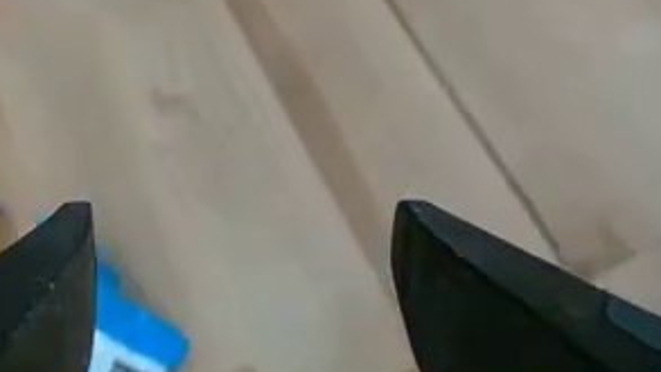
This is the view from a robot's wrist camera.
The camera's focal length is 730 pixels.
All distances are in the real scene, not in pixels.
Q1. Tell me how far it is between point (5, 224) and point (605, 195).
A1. 18.4 centimetres

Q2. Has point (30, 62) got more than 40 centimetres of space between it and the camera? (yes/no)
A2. No

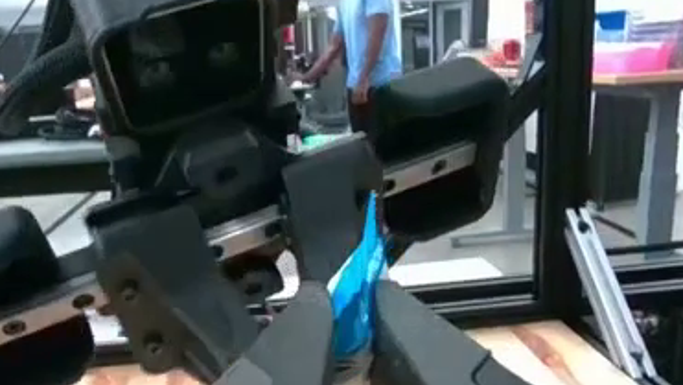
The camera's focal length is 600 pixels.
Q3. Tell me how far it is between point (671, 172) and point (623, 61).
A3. 51.2 centimetres

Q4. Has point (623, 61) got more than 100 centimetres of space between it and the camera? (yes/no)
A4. Yes

